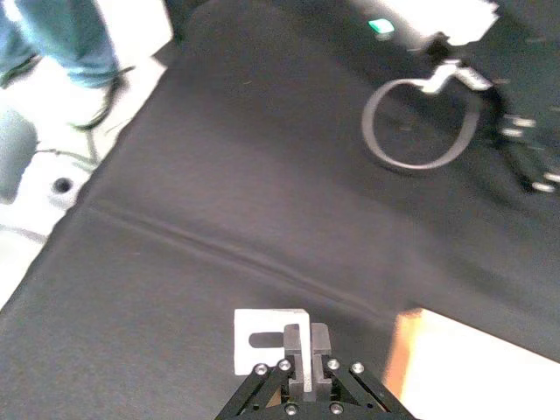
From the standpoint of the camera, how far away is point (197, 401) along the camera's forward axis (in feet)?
0.772

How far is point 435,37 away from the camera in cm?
21.9

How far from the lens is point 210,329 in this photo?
25.1 cm

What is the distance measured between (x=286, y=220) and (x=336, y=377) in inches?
5.99

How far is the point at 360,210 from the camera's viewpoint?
0.297 metres

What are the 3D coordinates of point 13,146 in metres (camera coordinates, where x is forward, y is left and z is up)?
(0.300, 0.233, 0.056)

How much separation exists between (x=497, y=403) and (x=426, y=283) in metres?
0.099

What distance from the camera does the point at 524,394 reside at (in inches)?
10.25

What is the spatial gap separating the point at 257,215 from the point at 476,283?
0.193 metres

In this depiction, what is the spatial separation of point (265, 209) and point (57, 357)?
0.182 metres

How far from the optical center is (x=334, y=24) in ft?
1.187

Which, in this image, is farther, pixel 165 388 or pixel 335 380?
pixel 165 388

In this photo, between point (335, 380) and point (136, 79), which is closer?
point (335, 380)

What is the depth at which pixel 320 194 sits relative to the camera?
0.975ft

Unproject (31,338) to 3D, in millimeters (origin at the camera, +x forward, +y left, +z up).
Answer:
(236, 171, -88)

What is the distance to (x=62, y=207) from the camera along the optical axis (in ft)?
2.210

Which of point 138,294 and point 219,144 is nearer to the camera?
point 138,294
